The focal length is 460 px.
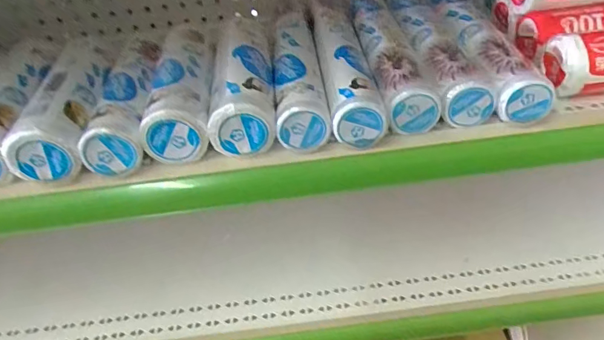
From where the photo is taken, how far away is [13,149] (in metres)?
0.381

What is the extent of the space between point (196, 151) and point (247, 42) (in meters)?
0.136

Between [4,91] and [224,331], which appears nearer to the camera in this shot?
[4,91]

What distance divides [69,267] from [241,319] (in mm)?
337

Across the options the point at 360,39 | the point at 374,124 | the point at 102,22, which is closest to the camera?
the point at 374,124

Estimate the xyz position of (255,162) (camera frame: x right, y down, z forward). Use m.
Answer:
(-0.042, -0.007, 0.423)

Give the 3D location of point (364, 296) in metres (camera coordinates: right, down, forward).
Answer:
(0.085, 0.172, 0.627)

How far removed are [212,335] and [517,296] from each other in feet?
1.328

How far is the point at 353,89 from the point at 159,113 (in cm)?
16.3

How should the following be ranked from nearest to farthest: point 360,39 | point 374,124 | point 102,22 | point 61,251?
point 374,124 < point 360,39 < point 102,22 < point 61,251

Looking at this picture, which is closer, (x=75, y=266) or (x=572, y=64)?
(x=572, y=64)

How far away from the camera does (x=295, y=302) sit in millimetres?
630

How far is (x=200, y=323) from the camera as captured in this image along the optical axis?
61.9 cm

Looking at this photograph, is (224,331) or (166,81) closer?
(166,81)

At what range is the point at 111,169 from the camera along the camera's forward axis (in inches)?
15.60

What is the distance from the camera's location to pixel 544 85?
1.284 ft

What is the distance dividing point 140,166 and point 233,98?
0.340ft

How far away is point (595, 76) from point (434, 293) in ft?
1.099

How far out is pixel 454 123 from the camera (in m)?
0.413

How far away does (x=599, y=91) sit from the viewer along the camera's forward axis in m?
0.434

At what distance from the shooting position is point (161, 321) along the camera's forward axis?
0.637 meters

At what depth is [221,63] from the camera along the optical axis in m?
0.450

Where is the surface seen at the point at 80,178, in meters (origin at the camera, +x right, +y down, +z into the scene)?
(-0.196, 0.008, 0.413)
